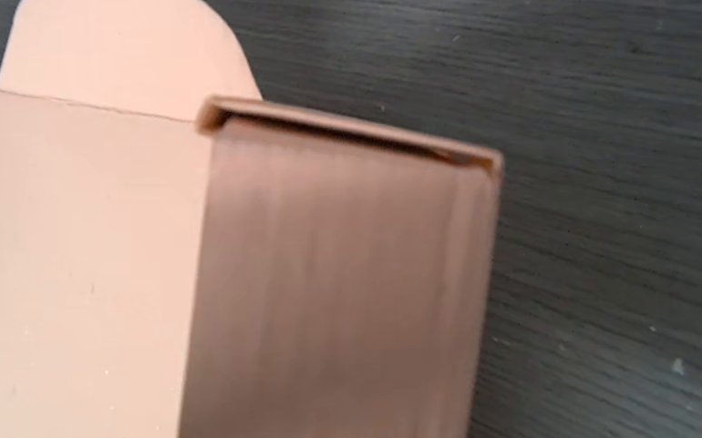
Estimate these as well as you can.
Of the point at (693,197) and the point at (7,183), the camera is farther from the point at (7,183).
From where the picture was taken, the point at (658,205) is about 15.9 centimetres away.
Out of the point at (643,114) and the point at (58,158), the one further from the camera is the point at (58,158).
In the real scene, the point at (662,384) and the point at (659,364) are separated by 0.4 centimetres, point to point.
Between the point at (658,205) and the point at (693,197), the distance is 0.8 centimetres.
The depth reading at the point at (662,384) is 15.9 centimetres.
